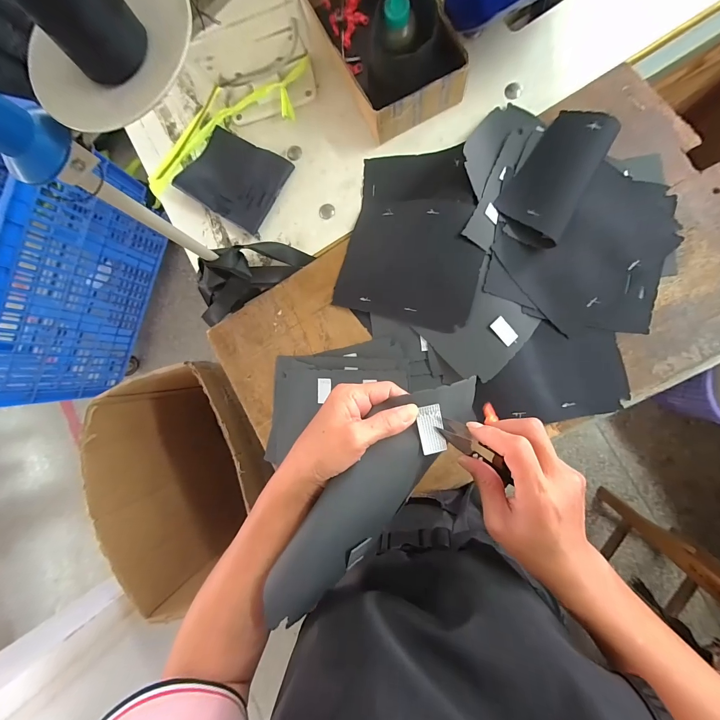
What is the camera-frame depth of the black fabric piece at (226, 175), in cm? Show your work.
Edge pixels: (188, 164), (268, 214)
Actual size across the line of sight ≈ 15.5 cm
Apparent size = √((268 − 188)² + (214 − 164)²) = 94 px
Focal length ≈ 310 px
Depth = focal length × actual size / apparent size = 310 × 15.5 / 94 = 51.1 cm
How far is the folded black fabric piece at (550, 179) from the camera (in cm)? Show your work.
Edge pixels: (590, 111), (519, 240)
Actual size across the line of sight ≈ 19.9 cm
Apparent size = √((590 − 519)² + (240 − 111)²) = 147 px
Depth = focal length × actual size / apparent size = 310 × 19.9 / 147 = 42.0 cm
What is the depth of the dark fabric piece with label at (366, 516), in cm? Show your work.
Edge pixels: (468, 379), (268, 629)
Actual size across the line of sight ≈ 25.5 cm
Apparent size = √((468 − 268)² + (629 − 379)²) = 320 px
Depth = focal length × actual size / apparent size = 310 × 25.5 / 320 = 24.7 cm
